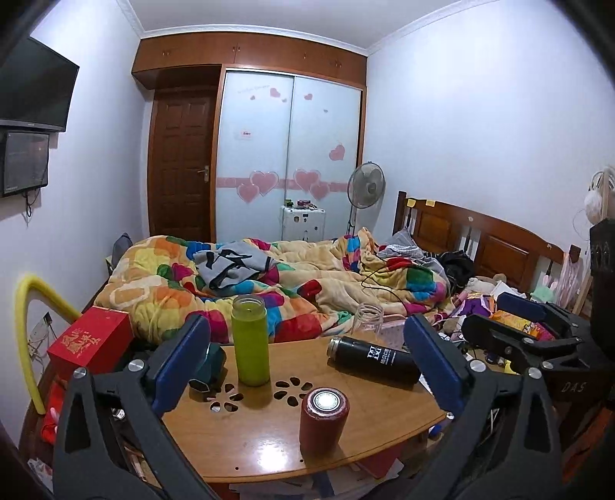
the red cup distance from lens = 223 mm
pixel of the wooden table = (250,442)
the bed at (308,285) distance to camera = 919 mm
Euclidean distance the point at (224,439) to the point at (469,185) = 1663 mm
the tall green bottle distance from lens = 368 mm
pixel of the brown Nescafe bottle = not found
